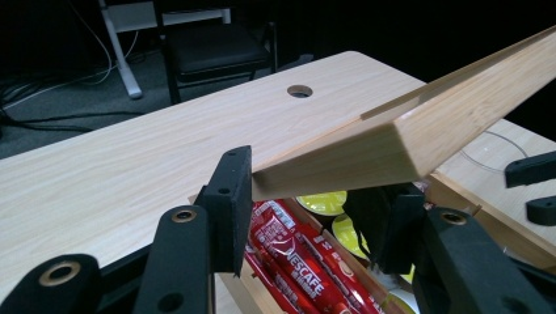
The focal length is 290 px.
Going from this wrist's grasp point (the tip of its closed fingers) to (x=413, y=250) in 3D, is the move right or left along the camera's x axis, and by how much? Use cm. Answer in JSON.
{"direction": "right", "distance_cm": 2.8}

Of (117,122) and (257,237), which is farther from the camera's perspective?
(117,122)

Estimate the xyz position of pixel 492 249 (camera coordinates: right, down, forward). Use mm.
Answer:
(46, 20, 61)

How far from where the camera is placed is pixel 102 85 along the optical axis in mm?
1758

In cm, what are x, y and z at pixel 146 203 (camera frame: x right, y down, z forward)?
(-15.9, 5.6, 34.2)

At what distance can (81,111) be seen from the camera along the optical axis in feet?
5.064

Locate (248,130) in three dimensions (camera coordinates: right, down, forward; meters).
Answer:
(-0.048, -0.043, 0.457)

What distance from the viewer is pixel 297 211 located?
25.2 cm

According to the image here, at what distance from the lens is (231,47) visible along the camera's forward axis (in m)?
1.196

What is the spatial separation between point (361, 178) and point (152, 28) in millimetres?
2352

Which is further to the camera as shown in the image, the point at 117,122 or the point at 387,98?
the point at 117,122

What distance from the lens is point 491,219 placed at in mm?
260

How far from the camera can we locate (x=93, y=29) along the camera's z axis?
1.744 metres

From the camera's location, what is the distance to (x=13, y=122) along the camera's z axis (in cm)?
141.9

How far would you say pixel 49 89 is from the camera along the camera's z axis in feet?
5.569

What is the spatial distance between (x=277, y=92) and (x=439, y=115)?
0.502 metres

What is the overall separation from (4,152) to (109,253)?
145.2 centimetres

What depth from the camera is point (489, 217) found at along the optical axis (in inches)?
10.28

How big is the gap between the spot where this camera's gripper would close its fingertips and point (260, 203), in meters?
0.146

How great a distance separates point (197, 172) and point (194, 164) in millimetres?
15

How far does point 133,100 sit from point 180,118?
1391 mm

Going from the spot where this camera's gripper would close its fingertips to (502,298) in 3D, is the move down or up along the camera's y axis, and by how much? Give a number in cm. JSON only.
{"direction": "down", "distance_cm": 1.7}

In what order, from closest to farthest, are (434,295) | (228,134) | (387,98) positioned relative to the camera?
(434,295), (228,134), (387,98)

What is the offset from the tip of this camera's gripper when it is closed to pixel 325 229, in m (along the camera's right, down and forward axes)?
(0.030, 0.053, 0.125)

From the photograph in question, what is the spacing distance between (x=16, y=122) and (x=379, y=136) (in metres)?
1.917

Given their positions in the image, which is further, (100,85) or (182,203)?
(100,85)

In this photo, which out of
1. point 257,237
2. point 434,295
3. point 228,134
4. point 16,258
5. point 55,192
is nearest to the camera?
point 434,295
